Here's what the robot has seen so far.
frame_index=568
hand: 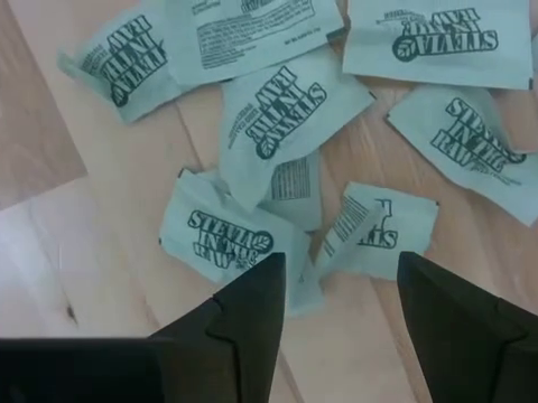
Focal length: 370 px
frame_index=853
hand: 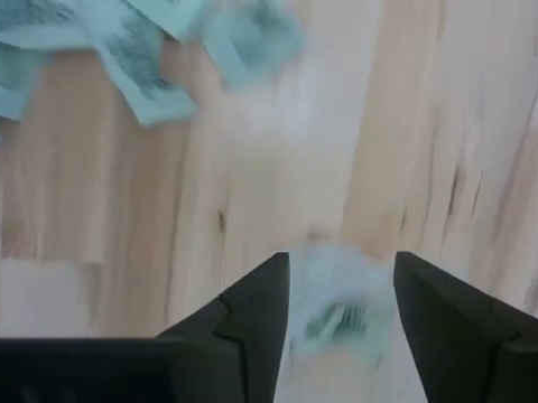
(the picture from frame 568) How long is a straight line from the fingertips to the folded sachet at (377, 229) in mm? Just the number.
32
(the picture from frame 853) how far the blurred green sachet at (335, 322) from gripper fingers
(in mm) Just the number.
146
